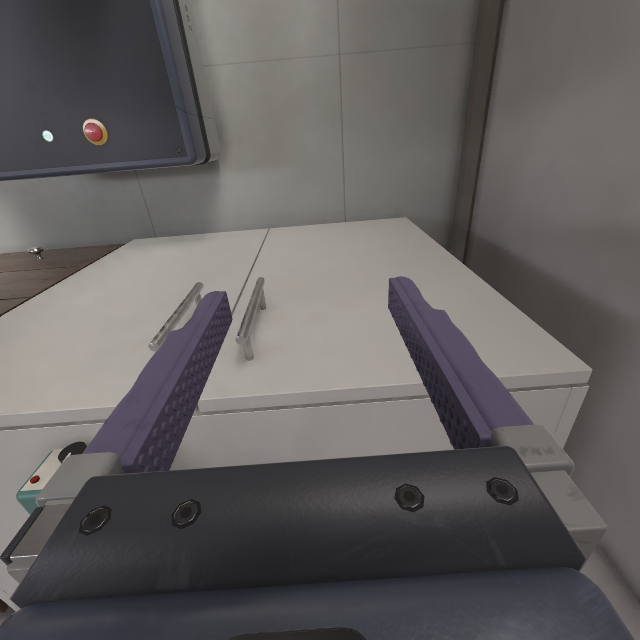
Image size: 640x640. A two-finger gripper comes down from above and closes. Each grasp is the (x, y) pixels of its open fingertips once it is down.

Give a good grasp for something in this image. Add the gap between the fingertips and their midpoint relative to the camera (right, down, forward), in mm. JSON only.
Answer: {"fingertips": [[77, 127], [111, 137]], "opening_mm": 66, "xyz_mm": [-461, -385, 672]}

